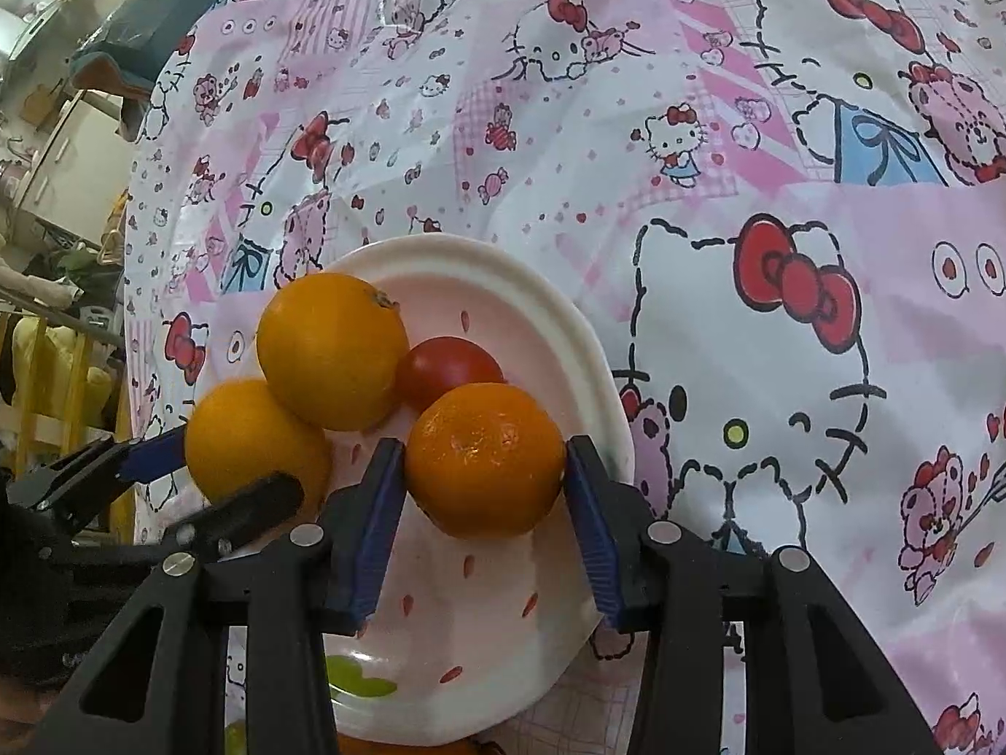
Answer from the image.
Looking at the picture, what's the actual width of the small round orange mandarin (millimetres)?

about 40 mm

distance camera the small round orange mandarin
[millimetres]

about 104 mm

